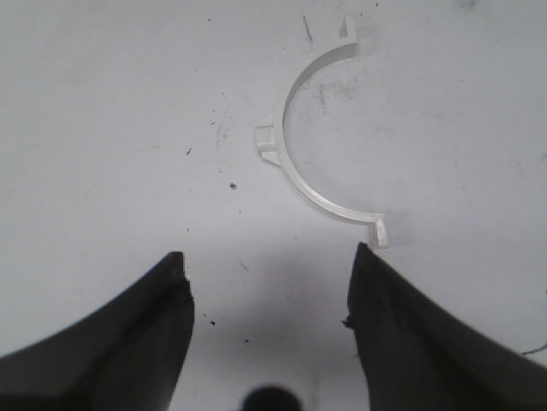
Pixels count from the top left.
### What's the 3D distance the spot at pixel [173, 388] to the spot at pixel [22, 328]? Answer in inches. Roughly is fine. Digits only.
8

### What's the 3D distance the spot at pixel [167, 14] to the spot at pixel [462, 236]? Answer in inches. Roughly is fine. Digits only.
10

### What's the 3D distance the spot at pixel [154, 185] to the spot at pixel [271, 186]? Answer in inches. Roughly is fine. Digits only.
3

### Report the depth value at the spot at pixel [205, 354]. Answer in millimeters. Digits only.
256

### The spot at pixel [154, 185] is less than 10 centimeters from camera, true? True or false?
False.

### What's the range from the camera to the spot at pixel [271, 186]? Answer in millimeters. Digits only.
275

